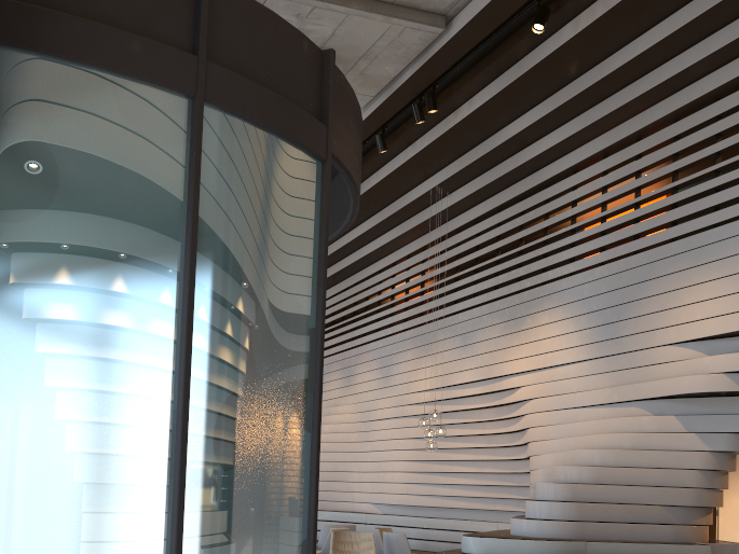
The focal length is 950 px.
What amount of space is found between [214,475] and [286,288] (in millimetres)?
668

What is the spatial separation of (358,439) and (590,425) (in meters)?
6.97

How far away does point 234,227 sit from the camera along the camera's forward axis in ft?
9.38

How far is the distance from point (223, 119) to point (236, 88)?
10 cm

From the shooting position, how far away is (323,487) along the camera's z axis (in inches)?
668

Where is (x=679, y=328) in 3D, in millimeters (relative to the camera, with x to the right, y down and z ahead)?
(3071, 523, 9658)

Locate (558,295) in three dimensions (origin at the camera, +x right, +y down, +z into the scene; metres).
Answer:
(2.27, 0.24, 11.72)

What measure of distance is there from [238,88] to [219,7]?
245mm

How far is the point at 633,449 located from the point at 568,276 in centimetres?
281

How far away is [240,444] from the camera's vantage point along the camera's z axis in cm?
276

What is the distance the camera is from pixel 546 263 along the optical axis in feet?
39.6

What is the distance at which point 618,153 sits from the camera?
11.1m

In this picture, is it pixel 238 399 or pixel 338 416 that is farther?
pixel 338 416

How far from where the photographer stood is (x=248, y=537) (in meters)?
2.75

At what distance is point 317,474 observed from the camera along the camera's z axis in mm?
3067

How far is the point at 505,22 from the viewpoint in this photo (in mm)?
10226

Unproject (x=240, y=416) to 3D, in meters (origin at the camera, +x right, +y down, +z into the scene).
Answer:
(-0.38, 0.41, 2.78)

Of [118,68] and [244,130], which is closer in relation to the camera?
[118,68]

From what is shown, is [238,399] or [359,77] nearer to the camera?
[238,399]

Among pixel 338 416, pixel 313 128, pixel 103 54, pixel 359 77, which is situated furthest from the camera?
pixel 338 416

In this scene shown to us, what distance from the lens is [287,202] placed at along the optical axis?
121 inches

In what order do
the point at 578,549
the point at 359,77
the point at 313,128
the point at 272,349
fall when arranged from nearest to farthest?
the point at 272,349 < the point at 313,128 < the point at 578,549 < the point at 359,77

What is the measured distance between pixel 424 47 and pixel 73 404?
876 cm
